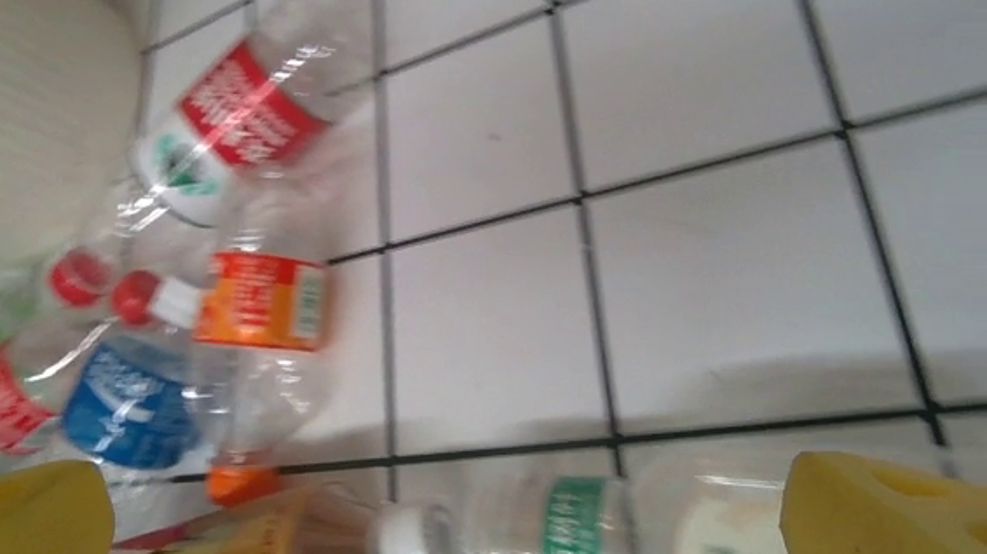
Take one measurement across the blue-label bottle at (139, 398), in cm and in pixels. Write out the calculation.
Physical size ≈ 5.7 cm
Endpoints: (118, 466), (156, 346)
Apparent size = √((156 − 118)² + (466 − 346)²) = 126 px
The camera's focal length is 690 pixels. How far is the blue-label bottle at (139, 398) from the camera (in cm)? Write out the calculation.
Distance = focal length × physical size / apparent size = 690 × 5.7 / 126 = 31.2 cm
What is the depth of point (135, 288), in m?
0.365
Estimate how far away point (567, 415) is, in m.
0.269
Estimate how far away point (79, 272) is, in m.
0.395
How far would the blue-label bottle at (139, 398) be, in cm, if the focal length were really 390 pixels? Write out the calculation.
Distance = focal length × physical size / apparent size = 390 × 5.7 / 126 = 17.6 cm
